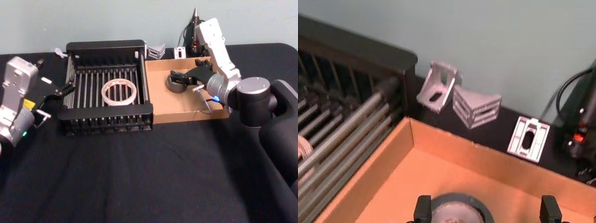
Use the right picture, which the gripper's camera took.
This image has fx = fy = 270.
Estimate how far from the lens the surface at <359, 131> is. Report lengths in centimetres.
21.9 centimetres.
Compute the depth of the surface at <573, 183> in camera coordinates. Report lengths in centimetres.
21.8 centimetres.
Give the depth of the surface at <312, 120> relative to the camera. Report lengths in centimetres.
30.9 centimetres.
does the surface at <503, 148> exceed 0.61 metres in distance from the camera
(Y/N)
N.
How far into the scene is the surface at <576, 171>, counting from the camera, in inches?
10.4 inches.
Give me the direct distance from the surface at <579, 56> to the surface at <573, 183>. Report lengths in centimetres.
12.8 centimetres.
